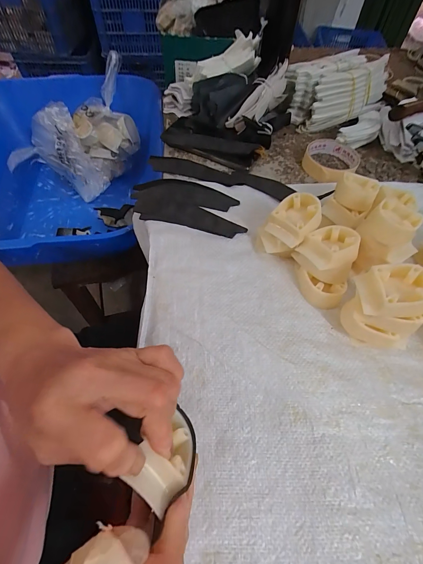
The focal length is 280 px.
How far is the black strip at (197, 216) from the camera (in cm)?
38.5
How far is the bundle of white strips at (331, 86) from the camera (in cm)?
52.7
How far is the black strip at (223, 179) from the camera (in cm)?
43.0
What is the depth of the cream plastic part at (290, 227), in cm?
34.2
